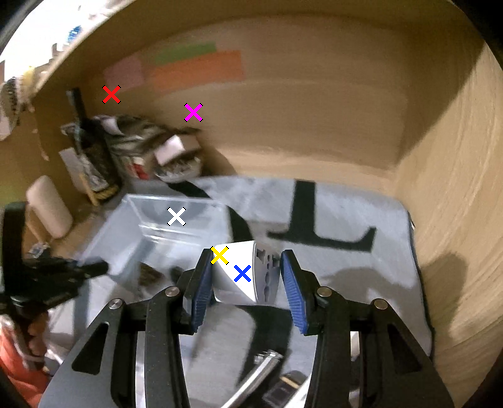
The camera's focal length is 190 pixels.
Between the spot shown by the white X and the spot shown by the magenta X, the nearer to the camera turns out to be the spot shown by the white X.
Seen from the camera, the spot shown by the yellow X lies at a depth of 109 millimetres.
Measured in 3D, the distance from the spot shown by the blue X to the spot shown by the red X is 564 millimetres.
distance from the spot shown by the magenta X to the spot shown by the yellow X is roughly 358 millimetres
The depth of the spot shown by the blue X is 98 millimetres.
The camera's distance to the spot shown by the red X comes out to 362 millimetres.
